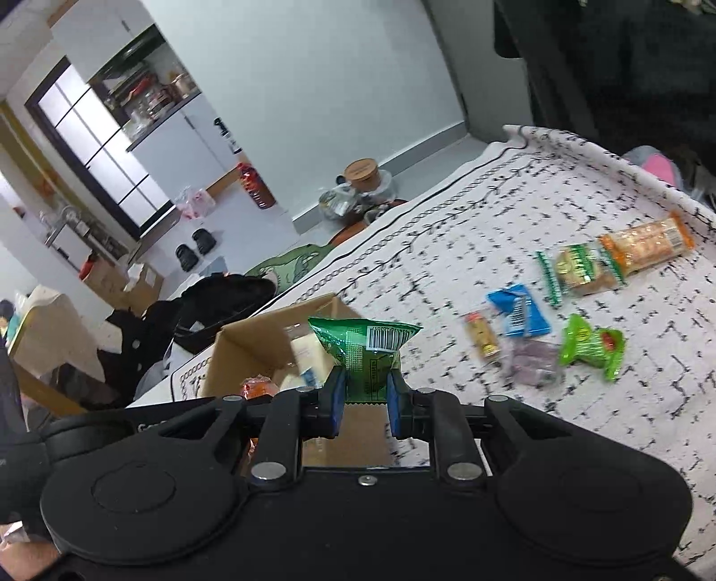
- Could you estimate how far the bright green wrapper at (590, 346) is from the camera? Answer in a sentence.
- That's 22.7 cm.
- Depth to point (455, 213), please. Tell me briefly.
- Somewhere near 40.9 cm.
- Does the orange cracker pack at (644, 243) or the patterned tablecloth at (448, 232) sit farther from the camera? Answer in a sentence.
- The patterned tablecloth lies farther out.
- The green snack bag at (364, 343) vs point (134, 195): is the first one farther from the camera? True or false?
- false
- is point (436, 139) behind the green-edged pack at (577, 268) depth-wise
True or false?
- true
